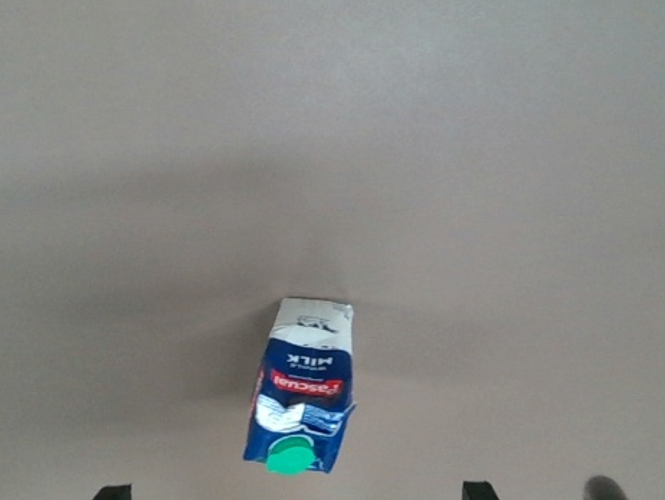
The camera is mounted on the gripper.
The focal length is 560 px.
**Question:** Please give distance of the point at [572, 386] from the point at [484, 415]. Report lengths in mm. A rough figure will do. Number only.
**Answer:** 102

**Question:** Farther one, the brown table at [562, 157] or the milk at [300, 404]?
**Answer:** brown table

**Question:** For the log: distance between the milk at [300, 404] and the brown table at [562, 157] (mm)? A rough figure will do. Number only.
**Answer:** 353

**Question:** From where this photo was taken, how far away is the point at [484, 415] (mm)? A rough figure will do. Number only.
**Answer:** 613

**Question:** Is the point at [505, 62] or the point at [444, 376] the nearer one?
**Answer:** point at [505, 62]

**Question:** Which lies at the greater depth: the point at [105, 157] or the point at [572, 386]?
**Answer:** point at [572, 386]

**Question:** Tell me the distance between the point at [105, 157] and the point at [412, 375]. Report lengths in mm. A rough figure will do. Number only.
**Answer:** 378

